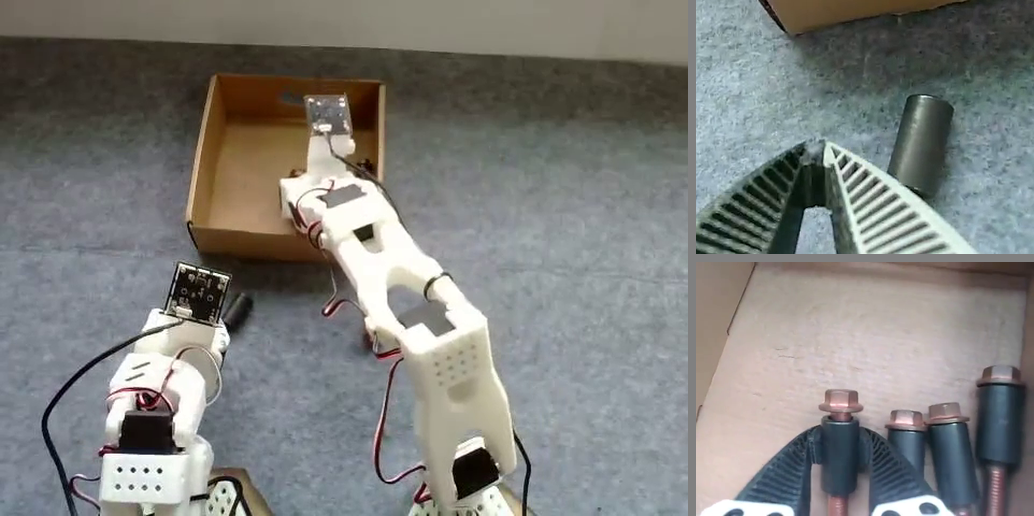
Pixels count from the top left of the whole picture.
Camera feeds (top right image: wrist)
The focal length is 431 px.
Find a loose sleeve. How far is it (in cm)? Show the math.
Position in the image: (922, 140)
Endpoints: (896, 139), (945, 152)
Size in the image = sqrt((945 - 896)^2 + (152 - 139)^2) = 51 px
Real size ≈ 1.7 cm
Distance = focal length * real size / size in the image = 431 * 1.7 / 51 = 14.4 cm
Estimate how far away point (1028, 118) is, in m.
0.15
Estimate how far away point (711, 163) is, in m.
0.16
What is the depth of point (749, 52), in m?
0.18
